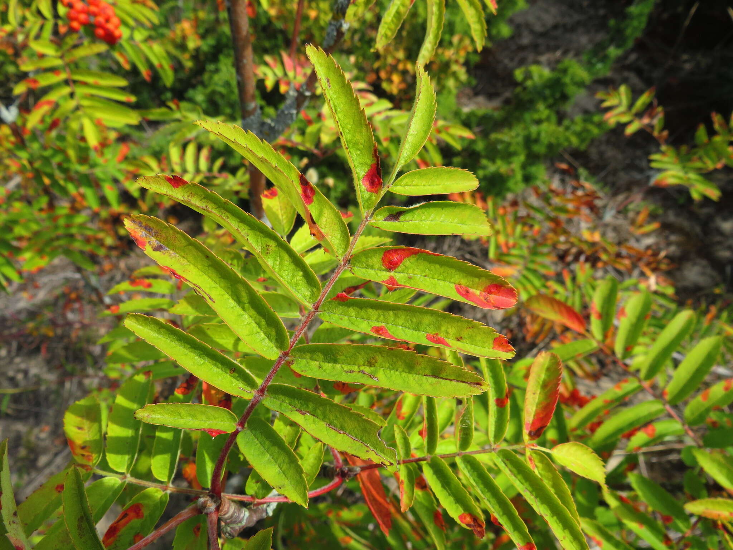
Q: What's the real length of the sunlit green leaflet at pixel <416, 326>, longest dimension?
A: 5 centimeters
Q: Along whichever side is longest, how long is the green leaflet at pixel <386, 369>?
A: 5 centimeters
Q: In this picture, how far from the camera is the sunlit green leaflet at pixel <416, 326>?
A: 11 centimeters
